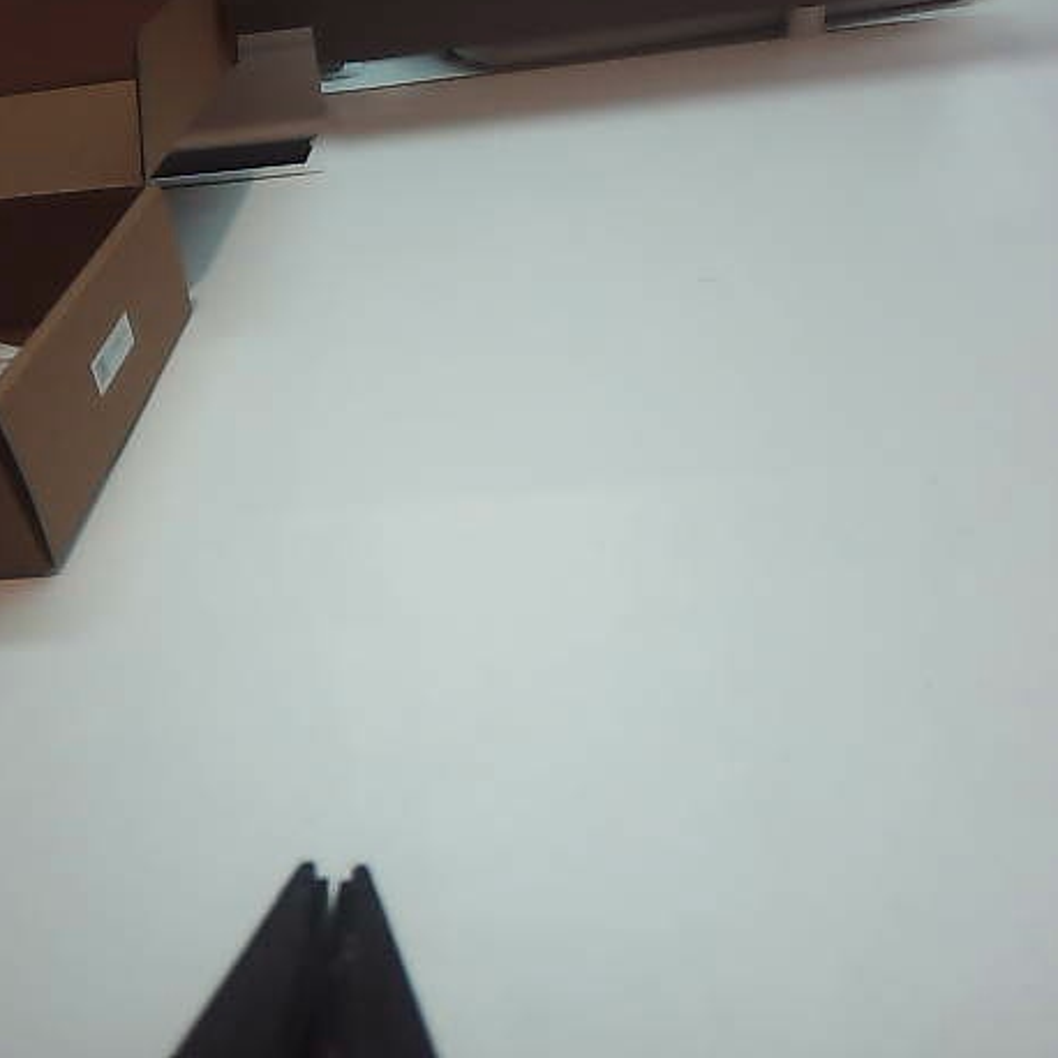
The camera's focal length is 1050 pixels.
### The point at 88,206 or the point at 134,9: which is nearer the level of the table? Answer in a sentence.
It's the point at 88,206.

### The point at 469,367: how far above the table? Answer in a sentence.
It's 0.0 centimeters up.

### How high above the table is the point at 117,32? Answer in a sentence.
Its height is 8.1 centimeters.

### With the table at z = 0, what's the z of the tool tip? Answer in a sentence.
The tips are 12.1 centimeters up.

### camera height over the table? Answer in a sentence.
The camera is at 20.7 centimeters.

